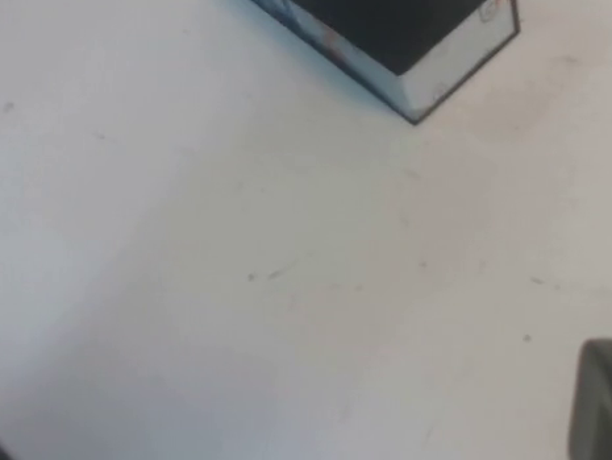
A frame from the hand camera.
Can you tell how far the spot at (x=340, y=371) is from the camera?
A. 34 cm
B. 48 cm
A
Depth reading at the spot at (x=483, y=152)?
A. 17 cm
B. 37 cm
B
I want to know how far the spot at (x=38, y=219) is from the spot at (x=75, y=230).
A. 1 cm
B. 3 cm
B
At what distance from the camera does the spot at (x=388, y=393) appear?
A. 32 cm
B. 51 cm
A
